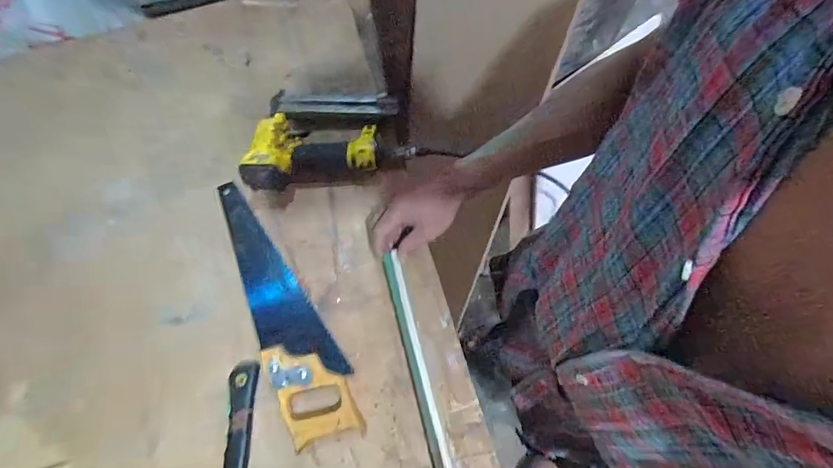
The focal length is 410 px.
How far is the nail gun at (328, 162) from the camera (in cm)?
62.9
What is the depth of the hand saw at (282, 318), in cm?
56.8
